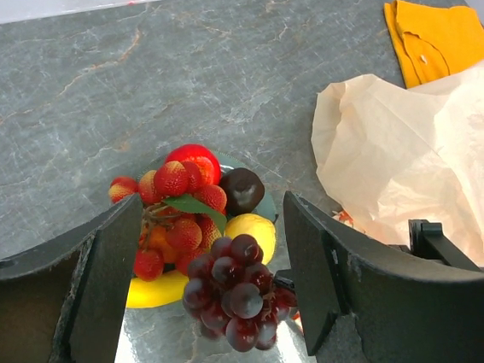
To pick up the dark round fruit @ (246, 299), how wide is it across, in inches?
Answer:
Best guess: 0.7 in.
farther from camera: the dark round fruit @ (246, 299) or the orange cloth @ (437, 42)?
Answer:
It would be the orange cloth.
How far from the camera would you say the round yellow fruit @ (255, 225) is, in inches?
Answer:
I'd estimate 16.2 in.
